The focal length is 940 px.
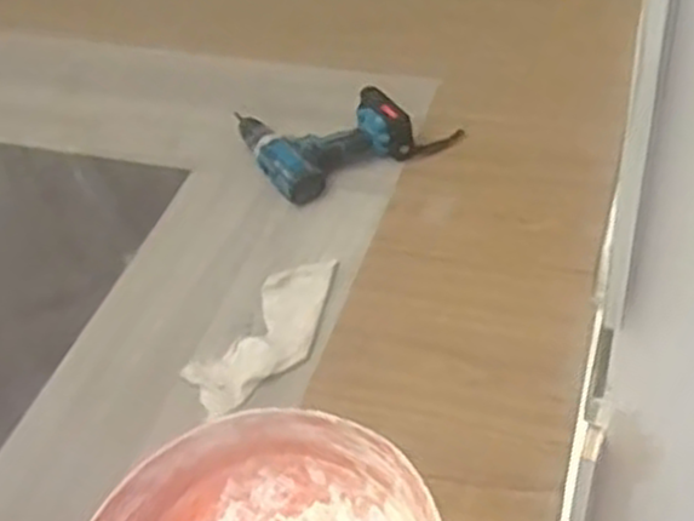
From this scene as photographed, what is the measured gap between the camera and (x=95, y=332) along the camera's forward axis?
3.788 ft

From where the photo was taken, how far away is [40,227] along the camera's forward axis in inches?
51.13

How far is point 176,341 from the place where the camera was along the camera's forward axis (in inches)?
44.32

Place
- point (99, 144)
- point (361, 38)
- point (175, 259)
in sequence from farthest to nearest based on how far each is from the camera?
point (361, 38)
point (99, 144)
point (175, 259)

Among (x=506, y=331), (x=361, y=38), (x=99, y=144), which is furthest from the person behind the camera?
(x=361, y=38)

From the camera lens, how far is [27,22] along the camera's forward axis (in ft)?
6.071

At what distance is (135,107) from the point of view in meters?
1.484

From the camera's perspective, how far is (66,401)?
43.12 inches

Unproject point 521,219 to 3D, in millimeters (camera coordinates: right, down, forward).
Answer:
(230, -54, 1238)

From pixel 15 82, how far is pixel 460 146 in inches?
35.74

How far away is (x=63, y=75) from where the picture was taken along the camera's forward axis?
1.789 metres

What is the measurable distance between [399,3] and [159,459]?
1270 millimetres

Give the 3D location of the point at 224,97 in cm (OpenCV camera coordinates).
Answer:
(-18.6, -24.8, 144.3)

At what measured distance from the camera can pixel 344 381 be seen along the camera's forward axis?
1065 millimetres

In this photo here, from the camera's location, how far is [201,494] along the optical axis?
1.990 feet

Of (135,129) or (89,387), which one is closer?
(89,387)

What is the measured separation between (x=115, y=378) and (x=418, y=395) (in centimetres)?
35.5

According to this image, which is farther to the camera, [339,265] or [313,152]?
[313,152]

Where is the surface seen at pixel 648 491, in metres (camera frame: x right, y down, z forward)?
(0.177, 0.136, 0.549)

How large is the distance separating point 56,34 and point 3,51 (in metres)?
0.104

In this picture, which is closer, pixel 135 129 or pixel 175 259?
pixel 175 259

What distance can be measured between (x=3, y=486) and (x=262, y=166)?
0.538 metres

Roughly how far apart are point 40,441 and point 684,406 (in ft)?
2.552
